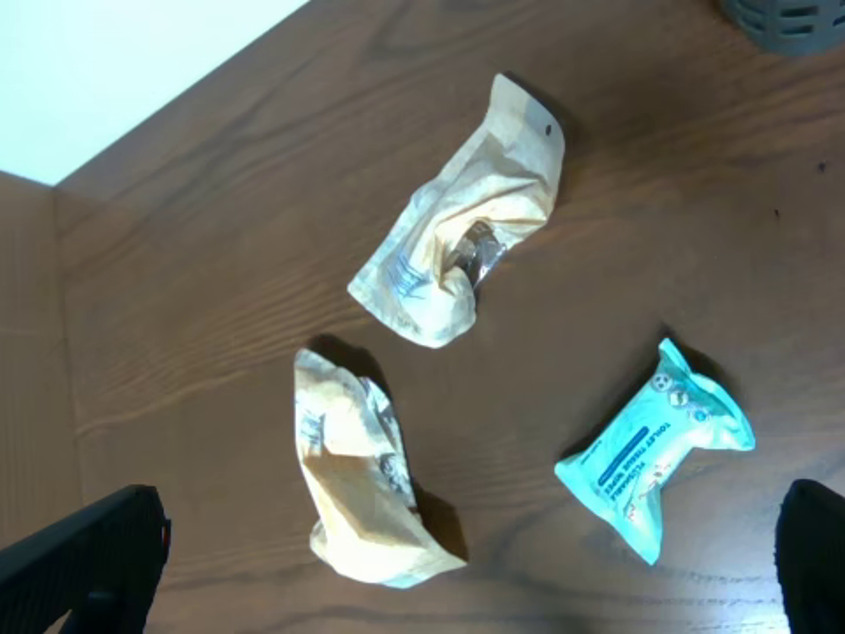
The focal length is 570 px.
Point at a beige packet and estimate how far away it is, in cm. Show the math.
Location: (370, 538)
Endpoints: (296, 357), (402, 587)
Apparent span = √((402 - 296)² + (587 - 357)²) = 253 px
Real span ≈ 20.8 cm
Distance = focal length × real span / apparent span = 570 × 20.8 / 253 = 46.9 cm
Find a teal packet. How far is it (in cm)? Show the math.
Location: (683, 414)
Endpoints: (602, 516), (716, 384)
Apparent span = √((716 - 602)² + (516 - 384)²) = 174 px
Real span ≈ 11.0 cm
Distance = focal length × real span / apparent span = 570 × 11.0 / 174 = 36.0 cm
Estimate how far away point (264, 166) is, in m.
0.60
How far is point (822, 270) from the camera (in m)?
0.36
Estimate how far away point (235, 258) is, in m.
0.60
